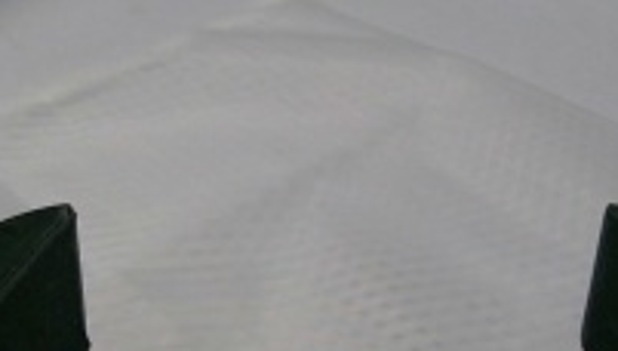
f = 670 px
Input: Check whether the distance from the camera to point 170,66 is below 200 mm.
(A) No (B) Yes
Output: (A) No
Input: Point 428,213 or point 41,63: which one is nearer the camera?
(A) point 428,213 (B) point 41,63
Output: (A) point 428,213
Input: Is point 1,195 nearer the camera than point 462,327, or is it the reverse?
(A) point 462,327 (B) point 1,195
Output: (A) point 462,327
Input: Taking depth into account, what's the distance between point 462,327 and point 1,195?
(A) 57 mm (B) 101 mm (C) 180 mm
Output: (C) 180 mm
